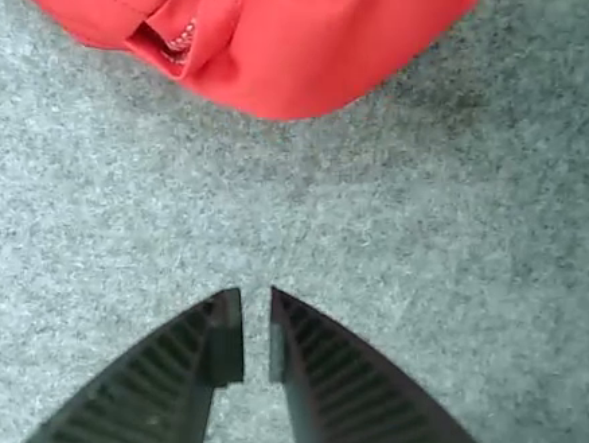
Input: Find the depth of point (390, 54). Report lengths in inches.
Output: 6.5 in
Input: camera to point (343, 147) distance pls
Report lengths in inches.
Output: 8.3 in
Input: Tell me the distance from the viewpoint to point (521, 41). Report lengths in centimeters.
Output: 20.1 cm
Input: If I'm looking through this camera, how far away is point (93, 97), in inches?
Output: 8.1 in
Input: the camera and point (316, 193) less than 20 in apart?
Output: yes
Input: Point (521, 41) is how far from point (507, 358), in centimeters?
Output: 11.5 cm
